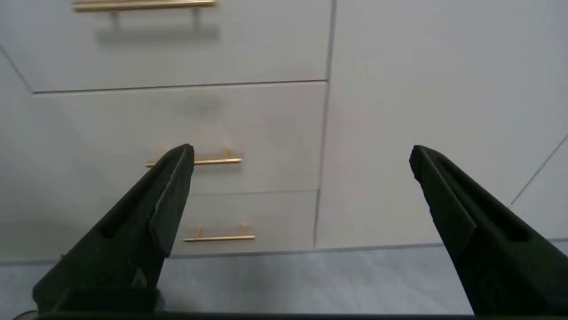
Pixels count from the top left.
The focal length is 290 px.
Q1. The spot at column 228, row 197: how much farther than the spot at column 251, row 135?
Options: 156 mm | 110 mm
A1. 110 mm

Q2. depth of the spot at column 483, row 42
Options: 219 mm | 376 mm
A2. 376 mm

Q3. Give the depth of the spot at column 379, row 46 relative to the camera.
Options: 197 mm | 376 mm
A3. 376 mm

Q4. What is the depth value of the spot at column 167, row 63?
Options: 1310 mm | 377 mm | 703 mm
A4. 377 mm

Q5. What distance separates the spot at column 504, row 23 from the spot at column 251, row 135?
Options: 216 mm | 125 mm | 371 mm | 73 mm
A5. 371 mm

Q6. Determine the distance from the spot at column 129, row 29 to the spot at column 167, row 63.
Options: 55 mm | 9 mm | 16 mm | 30 mm
A6. 55 mm

Q7. How far does the camera sit from the spot at column 504, row 23?
Options: 360 mm | 648 mm
A7. 360 mm

Q8. What distance separates the spot at column 129, row 29 from the camera?
Options: 166 mm | 345 mm
A8. 345 mm

